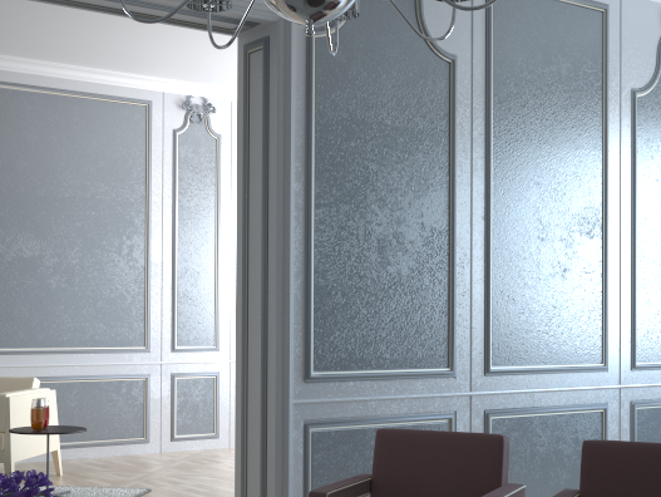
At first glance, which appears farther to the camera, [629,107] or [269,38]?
[629,107]

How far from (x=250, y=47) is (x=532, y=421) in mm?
2175

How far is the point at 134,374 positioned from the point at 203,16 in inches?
164

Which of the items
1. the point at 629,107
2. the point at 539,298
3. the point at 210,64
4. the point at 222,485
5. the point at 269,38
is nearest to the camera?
the point at 269,38

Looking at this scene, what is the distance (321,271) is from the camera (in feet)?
15.0

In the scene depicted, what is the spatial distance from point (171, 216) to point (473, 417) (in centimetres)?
385

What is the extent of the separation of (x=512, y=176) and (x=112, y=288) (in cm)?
369

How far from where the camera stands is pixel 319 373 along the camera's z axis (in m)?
4.52

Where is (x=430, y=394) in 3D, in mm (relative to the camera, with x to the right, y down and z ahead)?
(441, 643, 4872)

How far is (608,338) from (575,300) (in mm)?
312

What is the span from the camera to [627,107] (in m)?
5.74

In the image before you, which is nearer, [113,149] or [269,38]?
[269,38]

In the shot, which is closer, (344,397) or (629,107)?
(344,397)

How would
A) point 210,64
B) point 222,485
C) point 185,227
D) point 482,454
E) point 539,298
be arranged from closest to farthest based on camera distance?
point 482,454 → point 539,298 → point 222,485 → point 210,64 → point 185,227

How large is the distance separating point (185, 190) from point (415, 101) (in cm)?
374

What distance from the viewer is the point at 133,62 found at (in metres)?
7.68

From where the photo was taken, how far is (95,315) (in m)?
7.87

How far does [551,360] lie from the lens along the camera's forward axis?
210 inches

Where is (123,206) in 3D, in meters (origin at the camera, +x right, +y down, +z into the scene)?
(-1.49, -0.30, 8.04)

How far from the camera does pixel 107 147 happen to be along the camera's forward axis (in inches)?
314

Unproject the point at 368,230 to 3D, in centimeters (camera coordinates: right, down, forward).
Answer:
(16, -8, 471)

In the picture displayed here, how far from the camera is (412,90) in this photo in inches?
193

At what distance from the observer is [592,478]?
11.1 feet
